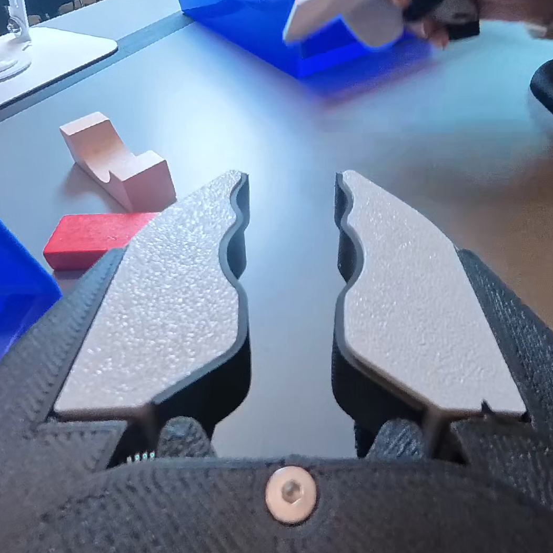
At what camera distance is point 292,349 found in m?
0.198

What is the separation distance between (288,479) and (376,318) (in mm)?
33

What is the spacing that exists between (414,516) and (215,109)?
342 mm

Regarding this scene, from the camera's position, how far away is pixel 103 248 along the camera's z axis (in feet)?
0.739

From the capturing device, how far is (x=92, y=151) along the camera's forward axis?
0.284 m

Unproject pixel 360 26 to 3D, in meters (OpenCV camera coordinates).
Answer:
(0.049, -0.146, 0.224)

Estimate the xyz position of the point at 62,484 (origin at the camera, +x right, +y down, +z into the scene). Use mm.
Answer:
(-27, 25, 60)

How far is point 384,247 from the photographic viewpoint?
94mm

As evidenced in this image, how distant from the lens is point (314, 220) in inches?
9.81

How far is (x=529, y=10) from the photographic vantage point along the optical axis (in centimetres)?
24.4

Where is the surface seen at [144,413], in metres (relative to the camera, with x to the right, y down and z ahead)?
(-0.019, 0.019, 0.068)

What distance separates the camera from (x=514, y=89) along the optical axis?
330mm

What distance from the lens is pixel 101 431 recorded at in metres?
0.066

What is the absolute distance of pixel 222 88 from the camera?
1.204 ft
